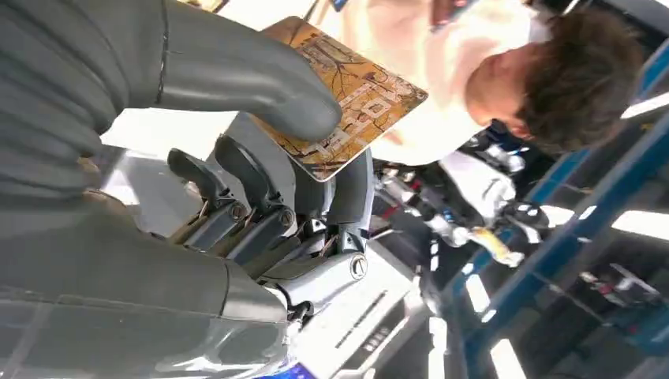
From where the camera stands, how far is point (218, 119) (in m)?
0.603

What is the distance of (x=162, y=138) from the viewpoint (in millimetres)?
507

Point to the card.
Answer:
(356, 95)

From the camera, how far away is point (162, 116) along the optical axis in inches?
18.40
